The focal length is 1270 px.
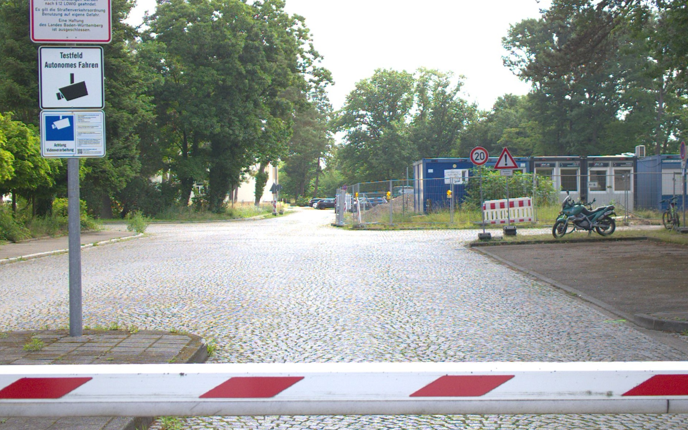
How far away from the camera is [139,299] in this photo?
18.2 meters

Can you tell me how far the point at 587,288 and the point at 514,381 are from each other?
37.1ft

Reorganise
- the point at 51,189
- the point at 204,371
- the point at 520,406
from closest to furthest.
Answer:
the point at 520,406 < the point at 204,371 < the point at 51,189

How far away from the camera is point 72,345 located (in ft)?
37.7

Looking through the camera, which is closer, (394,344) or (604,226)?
(394,344)

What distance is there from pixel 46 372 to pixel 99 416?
6.86m

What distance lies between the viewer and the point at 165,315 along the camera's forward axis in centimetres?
1586

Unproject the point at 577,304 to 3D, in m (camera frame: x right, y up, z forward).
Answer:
(3.52, -1.34, 19.14)

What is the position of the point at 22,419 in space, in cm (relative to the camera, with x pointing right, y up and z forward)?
(-75, -47, 293)

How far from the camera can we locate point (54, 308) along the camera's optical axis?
55.2 ft

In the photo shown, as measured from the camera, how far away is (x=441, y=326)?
1553 cm

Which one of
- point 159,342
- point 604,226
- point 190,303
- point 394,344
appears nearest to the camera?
point 159,342

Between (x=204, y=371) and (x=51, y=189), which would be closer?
(x=204, y=371)

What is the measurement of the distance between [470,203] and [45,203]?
62.5ft

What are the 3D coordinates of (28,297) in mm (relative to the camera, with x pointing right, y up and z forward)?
(-4747, -1232, 19037)

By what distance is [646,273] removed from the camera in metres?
24.8

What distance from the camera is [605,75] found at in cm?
4304

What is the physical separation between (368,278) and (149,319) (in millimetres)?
8379

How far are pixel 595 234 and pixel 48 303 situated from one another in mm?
26135

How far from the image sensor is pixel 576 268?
26944 millimetres

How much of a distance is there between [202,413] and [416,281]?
1989 centimetres

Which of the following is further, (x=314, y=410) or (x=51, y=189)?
(x=51, y=189)

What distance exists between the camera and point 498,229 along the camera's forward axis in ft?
159
